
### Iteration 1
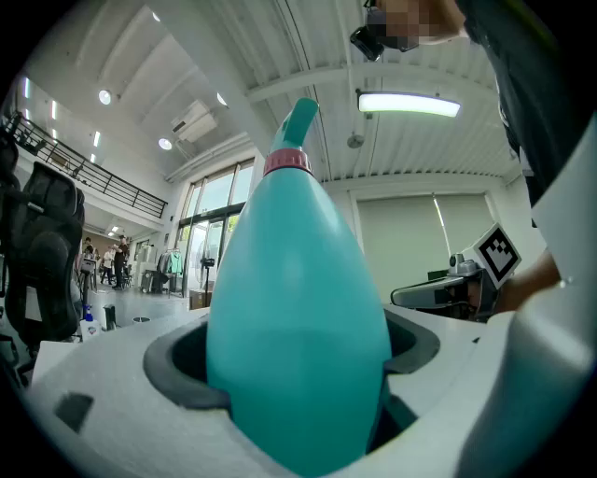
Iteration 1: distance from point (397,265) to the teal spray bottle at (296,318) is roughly 277 centimetres
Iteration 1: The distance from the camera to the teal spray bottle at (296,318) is 4 centimetres.

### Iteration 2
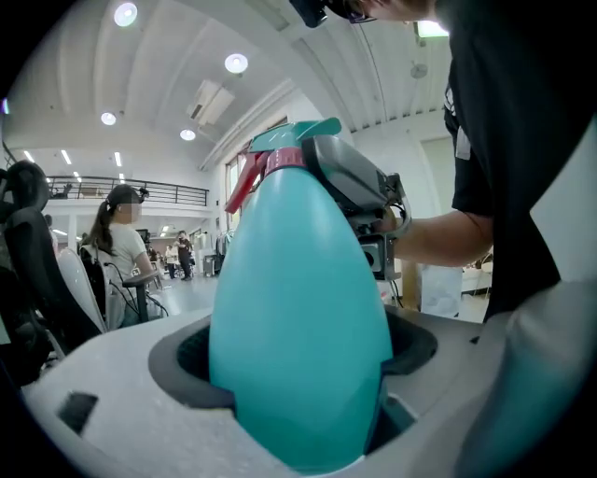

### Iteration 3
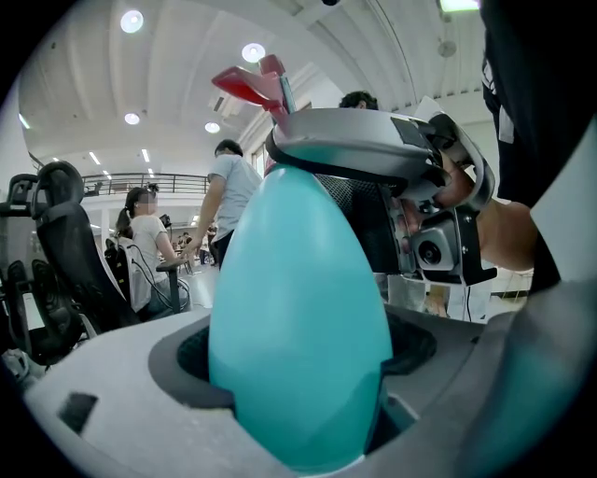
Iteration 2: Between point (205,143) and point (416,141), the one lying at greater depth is point (205,143).
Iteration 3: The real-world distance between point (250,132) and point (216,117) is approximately 135 centimetres.
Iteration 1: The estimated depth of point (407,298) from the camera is 16 centimetres.
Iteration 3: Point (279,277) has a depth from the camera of 6 centimetres.
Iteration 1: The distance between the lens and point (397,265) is 216 centimetres.
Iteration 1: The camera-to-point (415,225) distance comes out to 219 centimetres.
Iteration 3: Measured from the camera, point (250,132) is 414 centimetres away.
